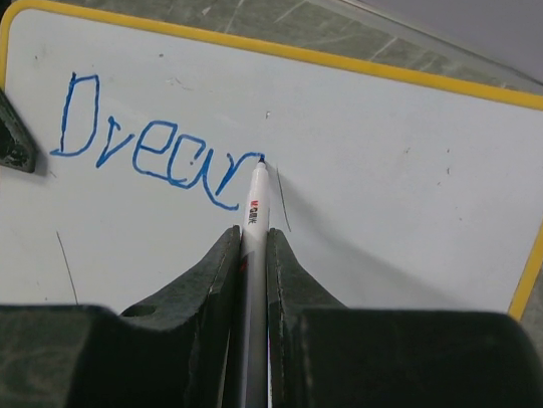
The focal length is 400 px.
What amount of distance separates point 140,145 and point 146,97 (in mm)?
25

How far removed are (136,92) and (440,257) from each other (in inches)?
6.76

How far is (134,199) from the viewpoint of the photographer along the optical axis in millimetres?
214

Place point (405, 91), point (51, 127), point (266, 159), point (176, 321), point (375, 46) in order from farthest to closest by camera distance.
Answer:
point (375, 46) → point (51, 127) → point (266, 159) → point (405, 91) → point (176, 321)

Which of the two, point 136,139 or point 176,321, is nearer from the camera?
point 176,321

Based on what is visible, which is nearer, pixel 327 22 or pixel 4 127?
pixel 4 127

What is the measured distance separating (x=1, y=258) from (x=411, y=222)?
240 mm

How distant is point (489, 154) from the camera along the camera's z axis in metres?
0.169

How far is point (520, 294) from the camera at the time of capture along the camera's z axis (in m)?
0.175

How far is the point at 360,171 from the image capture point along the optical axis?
18.2 cm

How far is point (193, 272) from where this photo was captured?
0.337 feet

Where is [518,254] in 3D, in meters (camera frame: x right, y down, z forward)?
(0.108, 0.022, 0.173)

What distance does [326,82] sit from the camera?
17.9 centimetres

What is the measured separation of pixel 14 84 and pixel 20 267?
109mm

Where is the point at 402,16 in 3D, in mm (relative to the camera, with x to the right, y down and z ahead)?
(196, -279, 575)

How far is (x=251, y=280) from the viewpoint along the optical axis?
11.3cm

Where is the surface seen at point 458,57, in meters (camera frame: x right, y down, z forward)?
(0.265, -0.208, 0.551)

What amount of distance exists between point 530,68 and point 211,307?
0.624 meters

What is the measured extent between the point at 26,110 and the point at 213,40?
120 mm

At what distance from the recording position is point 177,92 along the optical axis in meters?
0.199

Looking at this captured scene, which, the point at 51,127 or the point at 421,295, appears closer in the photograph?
the point at 421,295

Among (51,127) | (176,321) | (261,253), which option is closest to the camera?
(176,321)

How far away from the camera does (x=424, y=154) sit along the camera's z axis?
175mm
